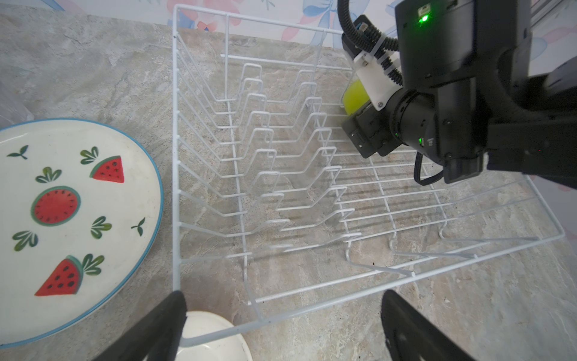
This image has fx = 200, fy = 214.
Looking at this frame, how far are the fingertips from the watermelon plate located at (62, 219)? Answer in inches. A rough figure will do. Leave out the unit.
10

Looking at this frame, how far are the fingertips from the lime-green bowl located at (354, 97)? Answer in inches. A rough figure will do. Leave out the unit.
14

